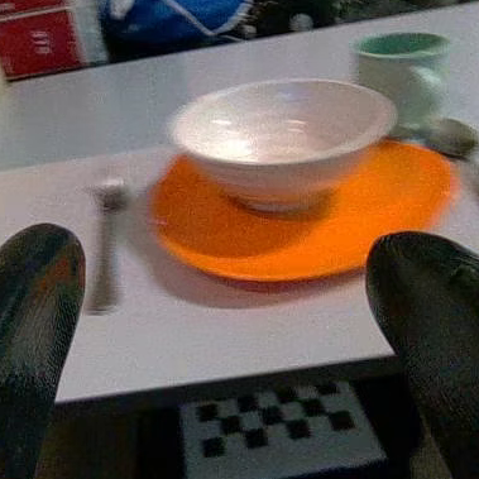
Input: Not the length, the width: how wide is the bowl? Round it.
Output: Roughly 13cm.
